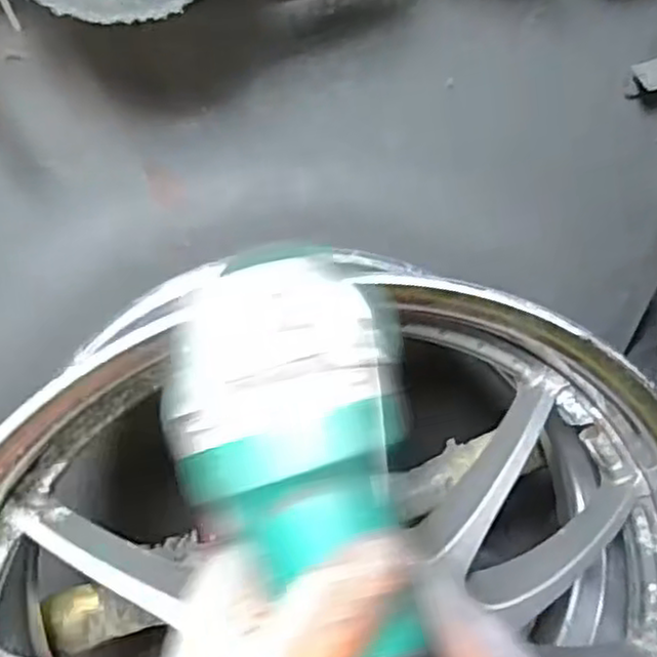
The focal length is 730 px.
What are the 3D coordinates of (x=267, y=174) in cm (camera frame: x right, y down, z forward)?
(-4.8, -12.4, 58.3)

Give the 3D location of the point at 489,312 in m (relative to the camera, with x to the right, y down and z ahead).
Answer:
(0.084, -0.009, 0.372)

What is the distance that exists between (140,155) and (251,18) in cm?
13.2

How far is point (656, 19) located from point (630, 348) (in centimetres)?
49.4

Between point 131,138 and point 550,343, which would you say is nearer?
point 550,343

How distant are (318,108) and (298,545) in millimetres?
368

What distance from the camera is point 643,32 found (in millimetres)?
559

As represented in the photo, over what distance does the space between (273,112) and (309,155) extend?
0.055 m

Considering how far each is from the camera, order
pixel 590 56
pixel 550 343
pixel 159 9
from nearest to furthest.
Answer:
pixel 159 9 < pixel 550 343 < pixel 590 56

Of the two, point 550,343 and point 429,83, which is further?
point 429,83

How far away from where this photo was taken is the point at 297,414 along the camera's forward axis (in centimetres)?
26.7

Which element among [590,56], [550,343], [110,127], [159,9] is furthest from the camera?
[590,56]

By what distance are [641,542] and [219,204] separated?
400 mm

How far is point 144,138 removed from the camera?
520mm

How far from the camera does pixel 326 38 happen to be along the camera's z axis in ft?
1.609

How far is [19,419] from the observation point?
34.5 centimetres

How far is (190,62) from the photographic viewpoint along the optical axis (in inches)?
18.64

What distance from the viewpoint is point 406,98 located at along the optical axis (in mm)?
555

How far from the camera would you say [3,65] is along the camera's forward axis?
445 mm

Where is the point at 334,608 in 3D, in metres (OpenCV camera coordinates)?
(0.002, 0.083, 0.223)

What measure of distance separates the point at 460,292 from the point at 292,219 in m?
0.290

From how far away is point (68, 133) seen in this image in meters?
0.499
